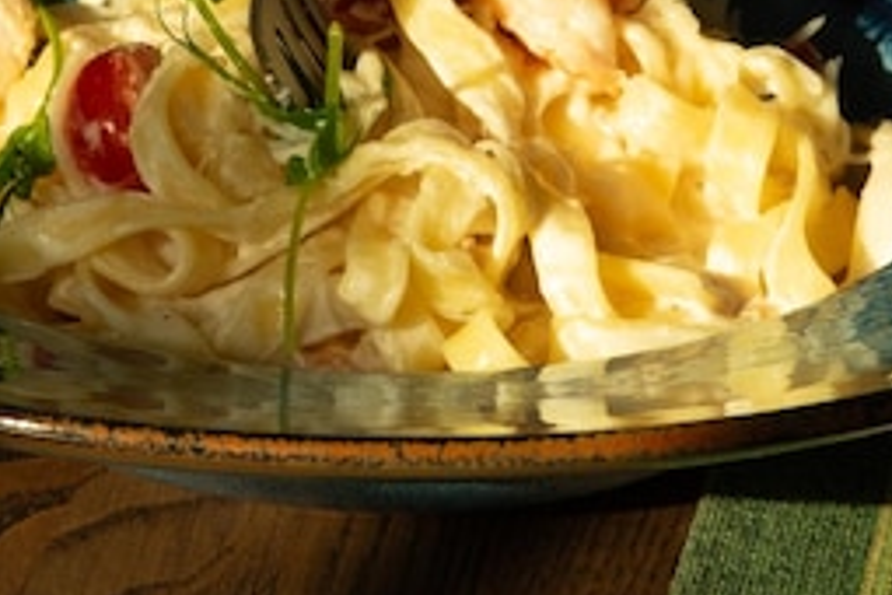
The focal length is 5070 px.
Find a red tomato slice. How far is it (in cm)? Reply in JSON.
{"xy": [106, 113], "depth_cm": 77.4}
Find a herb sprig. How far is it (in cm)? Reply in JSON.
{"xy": [222, 40], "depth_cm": 76.8}
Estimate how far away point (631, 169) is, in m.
0.79
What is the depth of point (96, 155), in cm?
77.2
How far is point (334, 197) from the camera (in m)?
0.75
